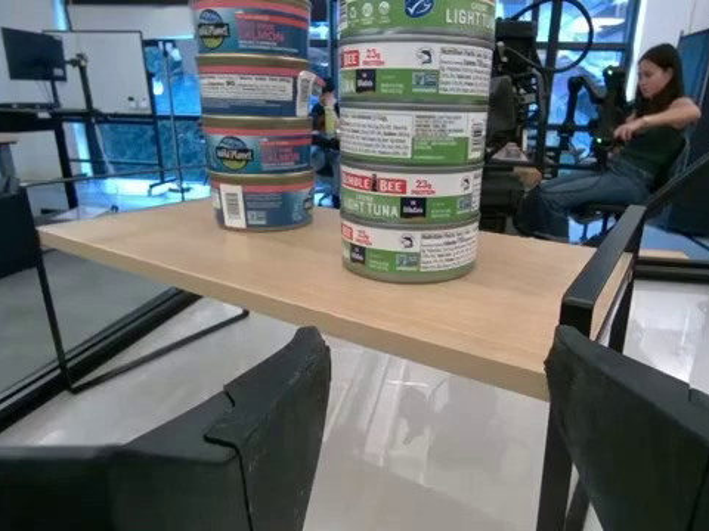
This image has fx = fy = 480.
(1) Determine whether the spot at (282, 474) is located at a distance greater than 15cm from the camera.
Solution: no
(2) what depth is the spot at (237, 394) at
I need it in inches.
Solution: 2.9in
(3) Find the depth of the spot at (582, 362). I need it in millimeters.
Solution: 84mm
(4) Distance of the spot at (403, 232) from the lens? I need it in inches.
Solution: 10.1in
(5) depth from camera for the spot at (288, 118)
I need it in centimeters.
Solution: 35.4cm
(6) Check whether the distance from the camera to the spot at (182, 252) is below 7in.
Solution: no
